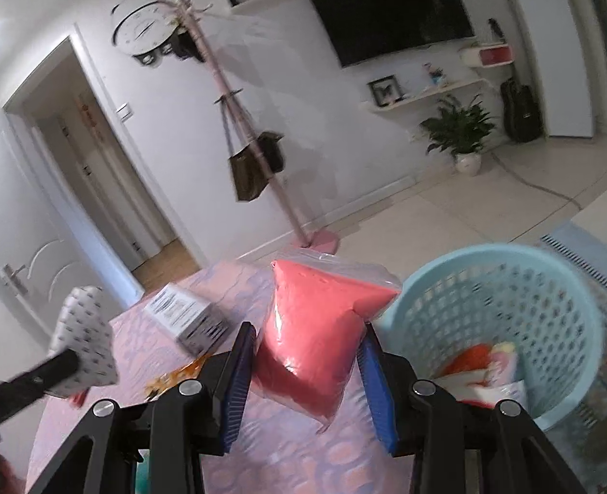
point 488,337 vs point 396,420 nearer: point 396,420
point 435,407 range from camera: 6.0 cm
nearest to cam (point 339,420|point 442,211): point 339,420
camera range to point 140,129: 149.9 cm
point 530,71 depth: 158.5 cm
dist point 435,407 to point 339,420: 15.0 cm
